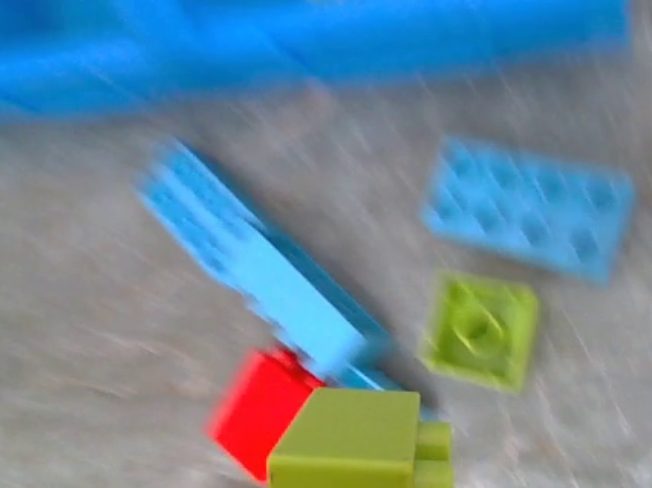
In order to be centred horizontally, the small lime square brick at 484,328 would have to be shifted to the left.
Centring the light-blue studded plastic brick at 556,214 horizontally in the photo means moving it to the left.
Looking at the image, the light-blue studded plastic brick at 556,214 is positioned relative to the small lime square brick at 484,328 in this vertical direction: up.
